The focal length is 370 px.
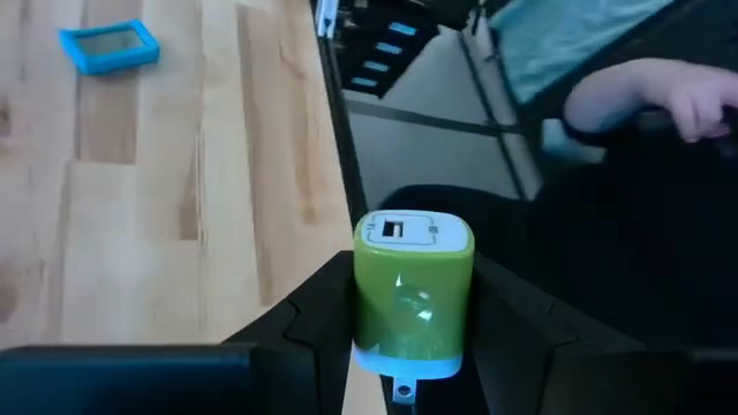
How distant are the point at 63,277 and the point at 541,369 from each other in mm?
291

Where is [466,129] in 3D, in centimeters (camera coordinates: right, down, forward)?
(13.6, -11.5, 53.3)

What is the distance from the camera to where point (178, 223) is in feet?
0.952

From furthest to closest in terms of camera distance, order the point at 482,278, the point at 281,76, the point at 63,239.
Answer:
the point at 281,76 → the point at 63,239 → the point at 482,278

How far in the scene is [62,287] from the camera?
23.8cm

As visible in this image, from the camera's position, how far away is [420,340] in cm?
8.9

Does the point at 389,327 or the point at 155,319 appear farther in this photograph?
the point at 155,319

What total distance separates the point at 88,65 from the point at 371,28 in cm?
35.9

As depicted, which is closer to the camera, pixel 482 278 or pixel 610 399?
pixel 610 399

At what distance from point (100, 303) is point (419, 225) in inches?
9.80

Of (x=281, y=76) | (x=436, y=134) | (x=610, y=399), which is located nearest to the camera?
(x=610, y=399)

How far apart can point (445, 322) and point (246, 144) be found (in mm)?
307

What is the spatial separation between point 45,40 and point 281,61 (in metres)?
0.203

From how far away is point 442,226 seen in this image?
0.318 ft

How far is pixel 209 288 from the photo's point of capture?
11.10 inches

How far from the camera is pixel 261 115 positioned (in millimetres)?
371

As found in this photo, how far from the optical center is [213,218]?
0.306m

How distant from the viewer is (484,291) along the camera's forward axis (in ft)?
0.273

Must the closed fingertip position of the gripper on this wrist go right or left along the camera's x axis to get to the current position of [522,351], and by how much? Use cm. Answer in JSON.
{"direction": "right", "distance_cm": 1.7}

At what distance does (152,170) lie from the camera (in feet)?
0.976

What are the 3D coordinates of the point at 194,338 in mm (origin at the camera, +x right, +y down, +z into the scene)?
(-125, 91, 263)

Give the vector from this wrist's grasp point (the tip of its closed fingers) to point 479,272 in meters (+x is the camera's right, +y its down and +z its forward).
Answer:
(0.016, -0.004, -0.020)

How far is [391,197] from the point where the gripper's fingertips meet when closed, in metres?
0.304

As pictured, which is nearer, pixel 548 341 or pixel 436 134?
pixel 548 341

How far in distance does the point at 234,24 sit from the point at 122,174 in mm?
216

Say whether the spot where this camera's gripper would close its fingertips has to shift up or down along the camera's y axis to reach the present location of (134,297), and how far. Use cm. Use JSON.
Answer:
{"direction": "down", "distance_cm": 4.1}

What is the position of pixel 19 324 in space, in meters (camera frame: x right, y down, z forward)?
(-0.211, 0.068, 0.222)
